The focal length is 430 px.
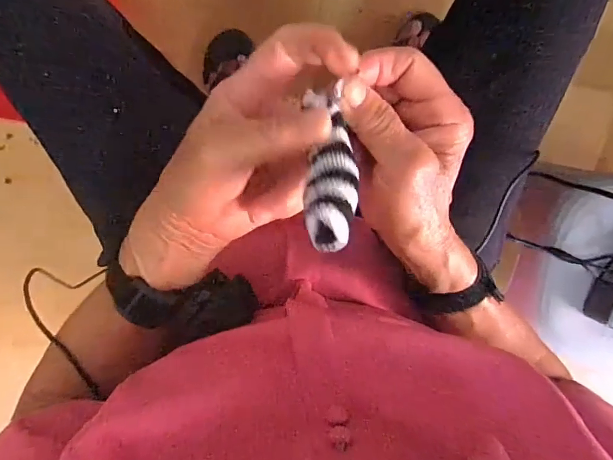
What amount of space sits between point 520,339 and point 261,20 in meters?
0.783

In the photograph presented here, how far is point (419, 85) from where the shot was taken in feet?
0.727

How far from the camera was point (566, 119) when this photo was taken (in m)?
0.866

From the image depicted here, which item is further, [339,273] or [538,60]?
[538,60]

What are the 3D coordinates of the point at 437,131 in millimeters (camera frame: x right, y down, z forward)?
(69, -52, 224)

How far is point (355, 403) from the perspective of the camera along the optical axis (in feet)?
0.777

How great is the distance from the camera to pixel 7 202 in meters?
0.888

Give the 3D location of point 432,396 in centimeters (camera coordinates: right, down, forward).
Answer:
(7.2, 9.5, 24.1)

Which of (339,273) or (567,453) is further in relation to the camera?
(339,273)

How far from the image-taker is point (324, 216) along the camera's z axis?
18.2cm

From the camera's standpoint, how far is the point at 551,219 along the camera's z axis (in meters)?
0.564

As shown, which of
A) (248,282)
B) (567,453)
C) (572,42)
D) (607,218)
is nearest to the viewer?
(567,453)

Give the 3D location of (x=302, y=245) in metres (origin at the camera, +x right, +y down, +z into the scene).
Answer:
(-0.003, 0.012, 0.330)

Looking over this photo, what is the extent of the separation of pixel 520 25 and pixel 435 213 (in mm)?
286

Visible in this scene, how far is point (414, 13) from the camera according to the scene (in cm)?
77.0

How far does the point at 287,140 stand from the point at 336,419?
0.148 m

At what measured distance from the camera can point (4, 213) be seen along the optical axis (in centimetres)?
89.2

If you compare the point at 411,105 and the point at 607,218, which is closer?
the point at 411,105

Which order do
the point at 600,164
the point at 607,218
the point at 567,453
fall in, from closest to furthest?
the point at 567,453, the point at 607,218, the point at 600,164

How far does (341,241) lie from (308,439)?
0.104m

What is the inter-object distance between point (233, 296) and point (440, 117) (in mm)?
180

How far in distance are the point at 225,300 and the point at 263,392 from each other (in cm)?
8.3

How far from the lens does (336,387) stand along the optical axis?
0.796ft
